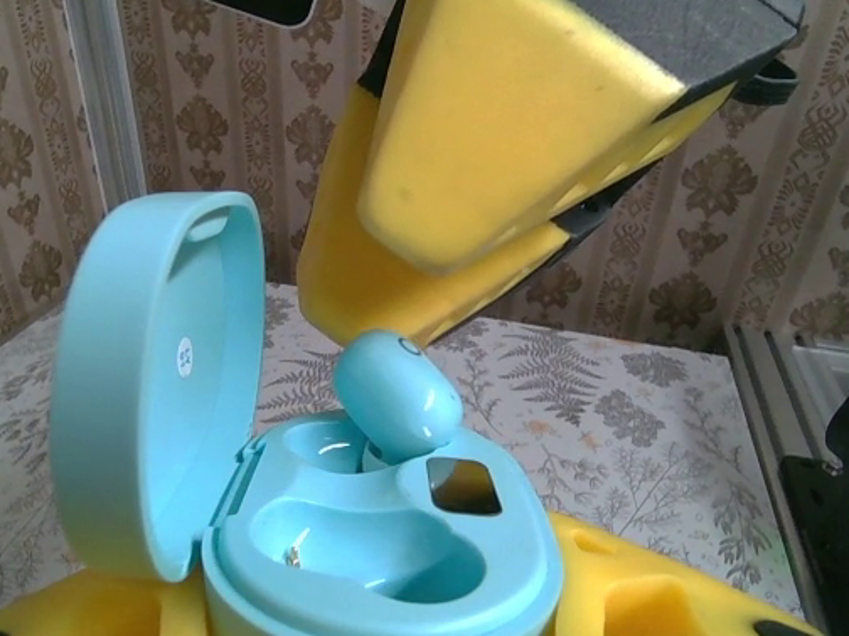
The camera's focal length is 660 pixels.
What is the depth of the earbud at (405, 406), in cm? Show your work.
Actual span: about 2.0 cm
Edge pixels: (353, 340), (438, 447)
Span in pixels = sqrt((438 - 353)^2 + (447 - 340)^2) = 137 px
Depth = focal length * actual span / span in pixels = 660 * 2.0 / 137 = 9.6 cm
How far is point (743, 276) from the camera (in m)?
0.675
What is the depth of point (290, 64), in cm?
70.6
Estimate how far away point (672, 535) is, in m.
0.467
